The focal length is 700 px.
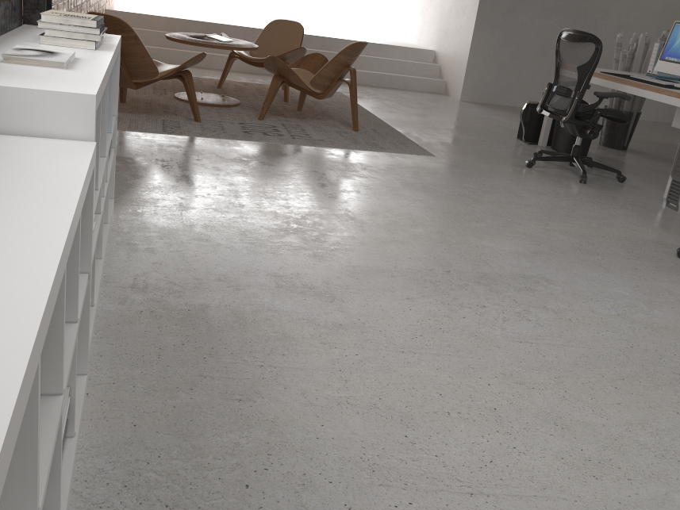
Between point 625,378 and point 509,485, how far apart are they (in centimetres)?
86

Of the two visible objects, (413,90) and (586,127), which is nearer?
(586,127)

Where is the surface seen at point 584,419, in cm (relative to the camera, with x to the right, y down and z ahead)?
(74, 49, 216)

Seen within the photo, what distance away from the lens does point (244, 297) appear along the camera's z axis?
262cm

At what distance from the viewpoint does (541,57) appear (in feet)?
29.6

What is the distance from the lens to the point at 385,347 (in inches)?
94.7

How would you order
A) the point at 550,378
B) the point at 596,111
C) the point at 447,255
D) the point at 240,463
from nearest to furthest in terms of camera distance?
the point at 240,463, the point at 550,378, the point at 447,255, the point at 596,111

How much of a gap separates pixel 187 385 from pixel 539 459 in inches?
39.1

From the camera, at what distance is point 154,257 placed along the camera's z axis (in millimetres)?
2840

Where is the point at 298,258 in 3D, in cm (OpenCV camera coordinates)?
(-18, 1, 306)

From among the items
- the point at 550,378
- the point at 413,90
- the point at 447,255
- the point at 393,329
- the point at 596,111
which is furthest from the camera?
the point at 413,90

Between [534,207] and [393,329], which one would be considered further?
[534,207]

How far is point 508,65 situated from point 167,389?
7.95 m

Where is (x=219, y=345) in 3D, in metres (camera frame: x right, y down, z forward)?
(-0.39, 0.29, 2.26)

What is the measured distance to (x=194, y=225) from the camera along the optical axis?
128 inches

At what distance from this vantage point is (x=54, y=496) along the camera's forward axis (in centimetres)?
138

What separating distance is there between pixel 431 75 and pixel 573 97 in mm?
4556

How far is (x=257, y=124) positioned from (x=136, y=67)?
3.60 ft

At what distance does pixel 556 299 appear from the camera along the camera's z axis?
3040 mm

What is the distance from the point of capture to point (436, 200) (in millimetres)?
4267

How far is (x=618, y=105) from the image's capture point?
7028mm

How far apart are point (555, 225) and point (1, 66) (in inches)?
124

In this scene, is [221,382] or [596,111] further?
[596,111]
